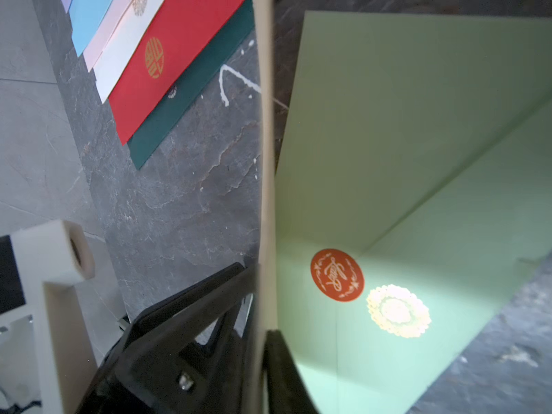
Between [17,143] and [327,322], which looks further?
[17,143]

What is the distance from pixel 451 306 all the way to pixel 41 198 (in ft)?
1.786

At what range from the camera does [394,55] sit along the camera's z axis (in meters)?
0.094

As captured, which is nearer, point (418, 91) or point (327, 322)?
point (418, 91)

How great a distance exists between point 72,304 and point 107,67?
0.221m

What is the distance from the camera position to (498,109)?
0.083m

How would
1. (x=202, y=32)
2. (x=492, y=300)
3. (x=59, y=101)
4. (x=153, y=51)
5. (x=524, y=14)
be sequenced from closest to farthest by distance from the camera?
(x=524, y=14), (x=492, y=300), (x=202, y=32), (x=153, y=51), (x=59, y=101)

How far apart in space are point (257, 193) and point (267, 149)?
0.092 feet

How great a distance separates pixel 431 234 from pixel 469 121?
0.137 feet

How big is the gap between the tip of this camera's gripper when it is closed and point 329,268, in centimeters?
5.7

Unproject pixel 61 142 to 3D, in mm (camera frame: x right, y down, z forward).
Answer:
(-383, -107, 382)

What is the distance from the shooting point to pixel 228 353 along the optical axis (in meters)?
0.078

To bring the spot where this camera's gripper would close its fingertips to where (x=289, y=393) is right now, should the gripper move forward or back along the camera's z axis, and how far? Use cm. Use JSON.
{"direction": "back", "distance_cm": 3.1}

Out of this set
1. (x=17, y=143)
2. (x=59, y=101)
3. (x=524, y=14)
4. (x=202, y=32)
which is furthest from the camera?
(x=59, y=101)

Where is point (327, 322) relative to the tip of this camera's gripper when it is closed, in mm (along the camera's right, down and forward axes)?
(38, 15, 50)

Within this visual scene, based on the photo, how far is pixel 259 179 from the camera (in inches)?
5.87

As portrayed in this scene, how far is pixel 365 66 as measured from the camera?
0.100 m

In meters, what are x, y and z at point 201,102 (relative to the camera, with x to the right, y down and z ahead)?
(-0.053, -0.069, 0.161)

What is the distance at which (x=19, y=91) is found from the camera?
13.36 inches

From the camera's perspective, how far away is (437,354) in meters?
0.114

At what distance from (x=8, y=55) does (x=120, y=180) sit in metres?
0.295

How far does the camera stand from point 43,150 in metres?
0.364

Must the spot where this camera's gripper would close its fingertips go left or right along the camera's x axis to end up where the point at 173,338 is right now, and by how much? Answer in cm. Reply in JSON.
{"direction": "left", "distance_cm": 4.0}

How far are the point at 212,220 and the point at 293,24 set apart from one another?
0.135 meters

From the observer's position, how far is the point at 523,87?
0.079 m

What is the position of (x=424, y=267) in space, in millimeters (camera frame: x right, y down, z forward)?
(64, 25, 108)
